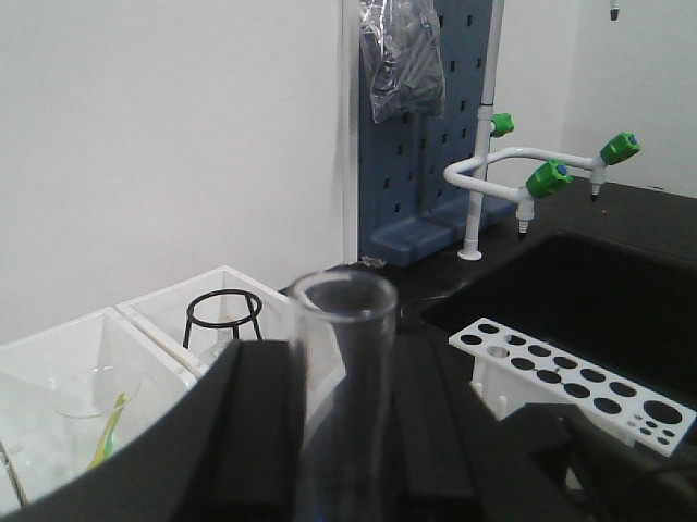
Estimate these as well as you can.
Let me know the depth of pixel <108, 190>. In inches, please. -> 25.9
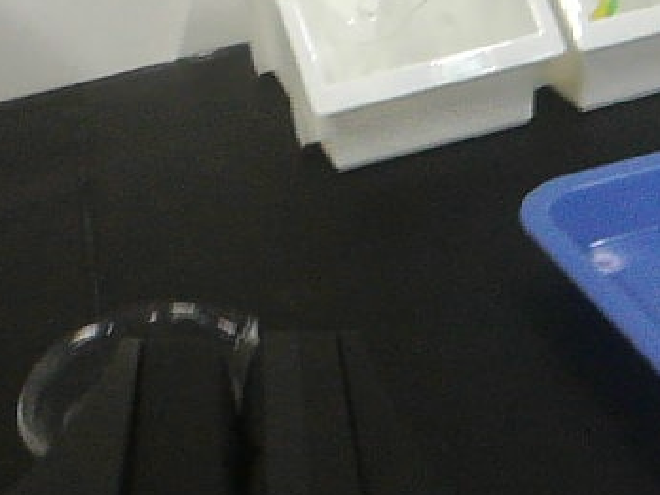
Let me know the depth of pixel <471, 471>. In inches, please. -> 15.0
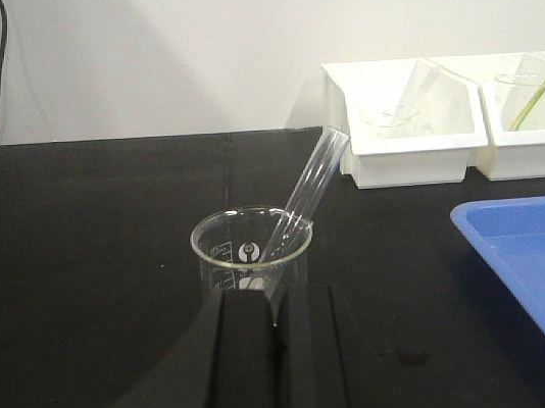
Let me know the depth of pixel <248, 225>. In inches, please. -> 14.3
